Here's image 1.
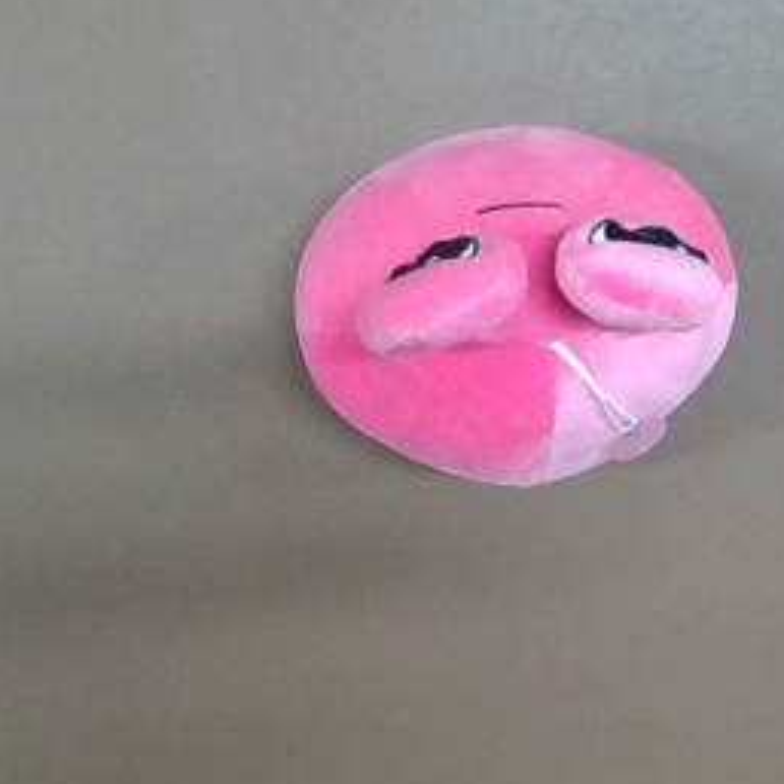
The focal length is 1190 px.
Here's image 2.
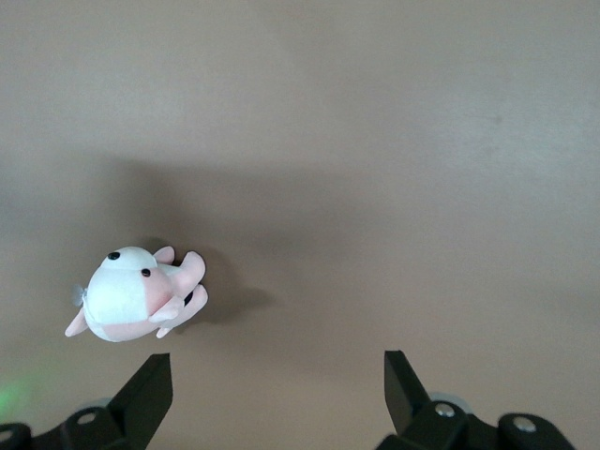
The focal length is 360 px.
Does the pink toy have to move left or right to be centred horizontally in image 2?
Right
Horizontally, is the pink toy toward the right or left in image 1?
Right
